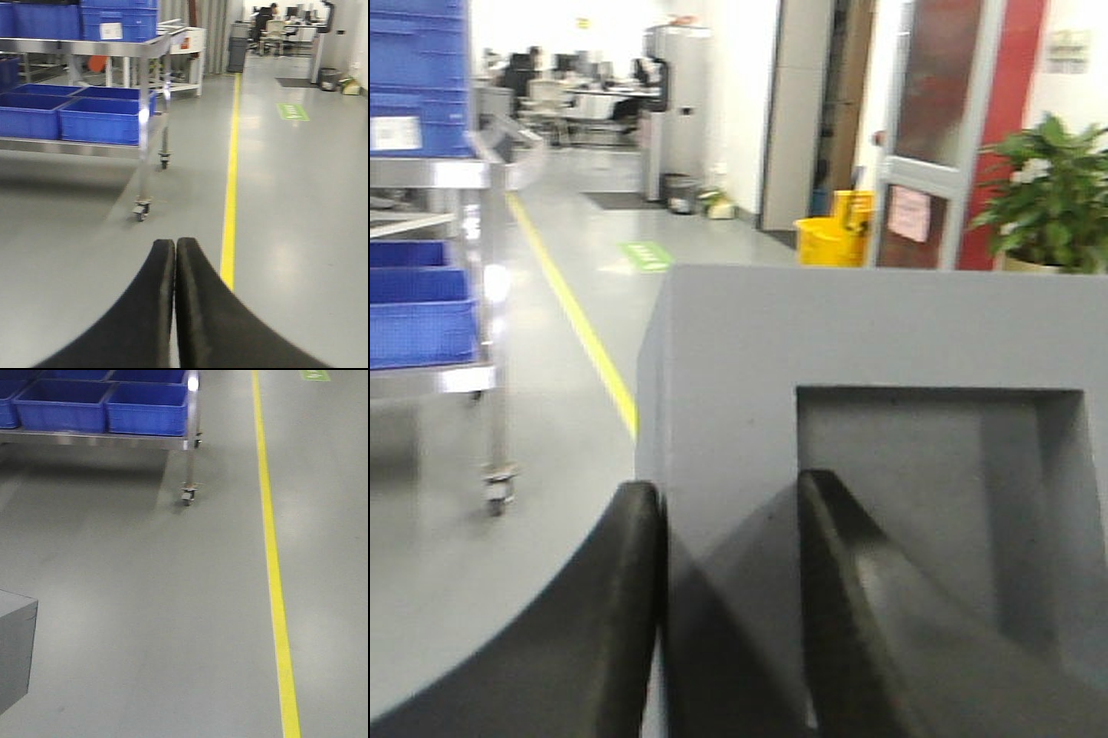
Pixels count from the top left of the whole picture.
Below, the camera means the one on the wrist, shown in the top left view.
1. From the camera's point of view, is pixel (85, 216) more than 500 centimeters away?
no
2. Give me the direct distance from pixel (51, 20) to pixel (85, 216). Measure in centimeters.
Around 101.2 centimeters.
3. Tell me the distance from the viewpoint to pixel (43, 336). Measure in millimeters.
Roughly 1285 millimeters.
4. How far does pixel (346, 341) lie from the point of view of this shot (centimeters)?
It's about 130.3 centimeters away.
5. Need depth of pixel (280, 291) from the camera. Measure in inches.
59.9 inches from the camera.
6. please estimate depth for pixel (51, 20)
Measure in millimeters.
That's 1831 millimeters.
